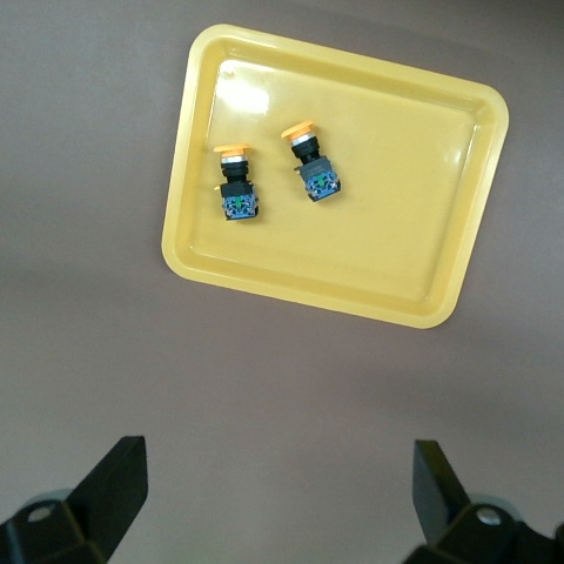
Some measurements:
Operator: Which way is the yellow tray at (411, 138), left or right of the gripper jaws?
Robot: Right.
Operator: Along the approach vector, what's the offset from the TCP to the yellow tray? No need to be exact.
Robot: Around 35 cm.
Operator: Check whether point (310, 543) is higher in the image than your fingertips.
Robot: No.
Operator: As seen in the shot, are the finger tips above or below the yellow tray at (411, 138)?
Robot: Below.
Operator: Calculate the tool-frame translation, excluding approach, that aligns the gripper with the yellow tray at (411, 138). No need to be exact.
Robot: 12 cm right / 18 cm up.
